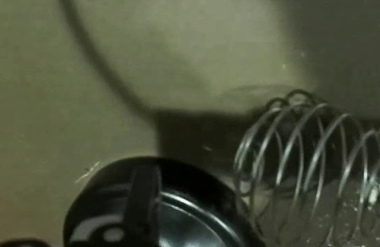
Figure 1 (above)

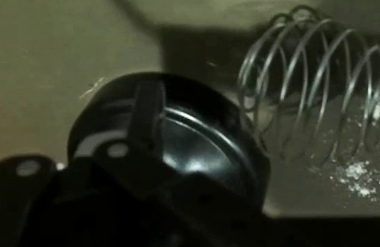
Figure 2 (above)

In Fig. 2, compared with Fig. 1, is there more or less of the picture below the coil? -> More
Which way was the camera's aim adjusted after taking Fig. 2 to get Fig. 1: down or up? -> Up
